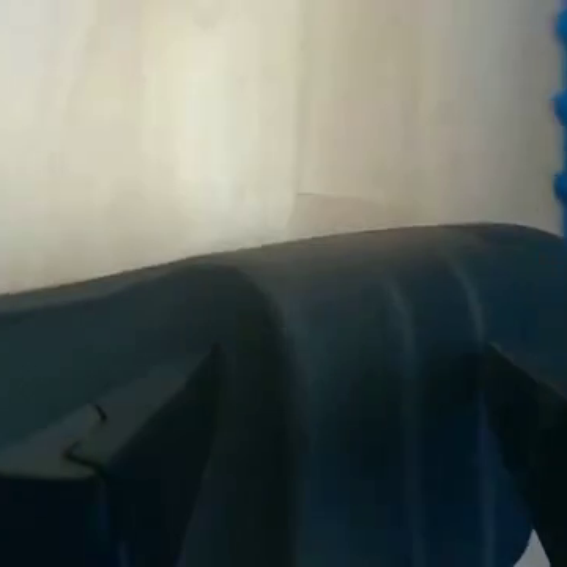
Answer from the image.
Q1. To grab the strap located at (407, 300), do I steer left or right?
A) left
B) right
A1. B)

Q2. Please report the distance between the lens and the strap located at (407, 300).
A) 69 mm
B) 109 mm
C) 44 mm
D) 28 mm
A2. B)

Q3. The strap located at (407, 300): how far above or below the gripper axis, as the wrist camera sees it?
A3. up: 14 mm

